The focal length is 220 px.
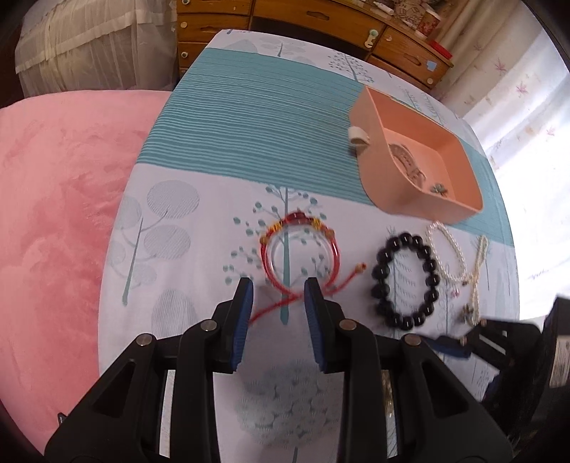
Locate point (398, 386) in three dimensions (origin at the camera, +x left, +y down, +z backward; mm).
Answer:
(-41, 57, -52)

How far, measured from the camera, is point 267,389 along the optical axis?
12.3 cm

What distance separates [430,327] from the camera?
0.164 meters

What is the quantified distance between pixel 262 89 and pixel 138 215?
19.4 cm

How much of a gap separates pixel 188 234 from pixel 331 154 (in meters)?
0.152

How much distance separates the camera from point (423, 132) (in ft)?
0.775

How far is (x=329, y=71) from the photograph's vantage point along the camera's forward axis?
276mm

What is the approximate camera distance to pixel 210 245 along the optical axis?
152 millimetres

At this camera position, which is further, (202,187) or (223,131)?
(223,131)

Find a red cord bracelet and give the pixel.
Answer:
(298, 249)

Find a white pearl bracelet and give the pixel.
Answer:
(446, 249)

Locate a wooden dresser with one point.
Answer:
(303, 21)

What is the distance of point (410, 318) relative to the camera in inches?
6.01

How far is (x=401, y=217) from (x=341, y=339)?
0.560ft

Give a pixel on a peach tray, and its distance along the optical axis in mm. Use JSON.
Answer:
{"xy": [377, 167], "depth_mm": 176}

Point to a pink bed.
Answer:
(60, 199)

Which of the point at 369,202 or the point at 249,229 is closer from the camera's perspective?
the point at 249,229

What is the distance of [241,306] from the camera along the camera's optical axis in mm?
93

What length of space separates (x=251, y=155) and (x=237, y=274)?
103 millimetres

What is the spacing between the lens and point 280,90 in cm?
22.9

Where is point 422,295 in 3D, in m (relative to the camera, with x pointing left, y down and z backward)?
(-0.141, 0.071, -0.175)

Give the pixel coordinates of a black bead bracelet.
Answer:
(406, 280)
